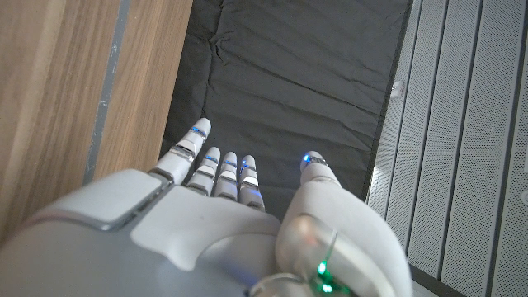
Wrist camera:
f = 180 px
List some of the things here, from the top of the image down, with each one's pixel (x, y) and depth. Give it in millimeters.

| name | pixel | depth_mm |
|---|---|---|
| perforated metal panel | [430, 30] | 1403 |
| brown wooden panel | [154, 36] | 313 |
| black fabric sheet | [275, 82] | 670 |
| perforated metal panel | [440, 150] | 1190 |
| perforated metal panel | [378, 196] | 1553 |

